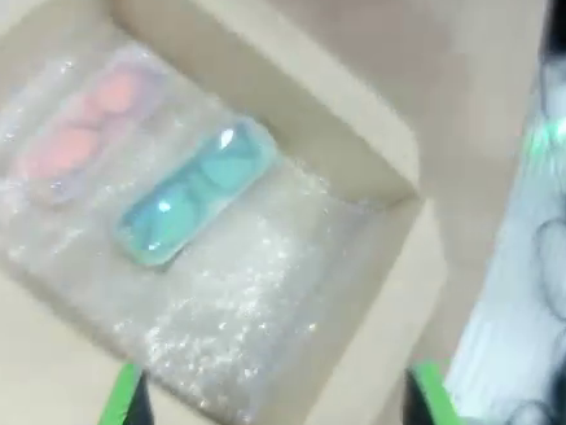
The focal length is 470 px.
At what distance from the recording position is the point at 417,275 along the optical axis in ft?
1.328

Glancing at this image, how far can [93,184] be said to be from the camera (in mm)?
387

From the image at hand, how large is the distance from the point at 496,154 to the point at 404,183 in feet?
0.754

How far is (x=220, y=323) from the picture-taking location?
0.400m

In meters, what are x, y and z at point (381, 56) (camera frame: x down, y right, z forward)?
(-0.192, 0.122, 0.550)

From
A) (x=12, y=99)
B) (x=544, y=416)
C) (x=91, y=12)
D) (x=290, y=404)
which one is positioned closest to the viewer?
(x=290, y=404)

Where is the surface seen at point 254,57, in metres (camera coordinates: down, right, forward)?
(-0.143, -0.025, 0.417)

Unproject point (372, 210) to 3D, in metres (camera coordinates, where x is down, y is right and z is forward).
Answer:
(-0.003, 0.094, 0.489)

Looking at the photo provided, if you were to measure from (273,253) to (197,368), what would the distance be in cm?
12.7

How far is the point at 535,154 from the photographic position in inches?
34.59

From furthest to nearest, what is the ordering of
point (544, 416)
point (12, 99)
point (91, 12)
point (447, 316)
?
point (544, 416) > point (447, 316) > point (91, 12) > point (12, 99)

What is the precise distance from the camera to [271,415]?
0.355 m

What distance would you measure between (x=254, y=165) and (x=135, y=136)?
113 mm

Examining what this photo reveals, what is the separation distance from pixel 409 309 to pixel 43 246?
318mm

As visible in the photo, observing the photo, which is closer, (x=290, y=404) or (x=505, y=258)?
(x=290, y=404)

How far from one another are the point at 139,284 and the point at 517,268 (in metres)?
0.665

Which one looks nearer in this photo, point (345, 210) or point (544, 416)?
point (345, 210)

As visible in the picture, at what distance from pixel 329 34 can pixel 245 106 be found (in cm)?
15.9

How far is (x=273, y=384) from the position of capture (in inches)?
15.27

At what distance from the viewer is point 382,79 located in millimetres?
542

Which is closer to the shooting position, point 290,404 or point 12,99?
point 290,404

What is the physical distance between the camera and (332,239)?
46.3 cm

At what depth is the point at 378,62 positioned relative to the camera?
1.791 feet
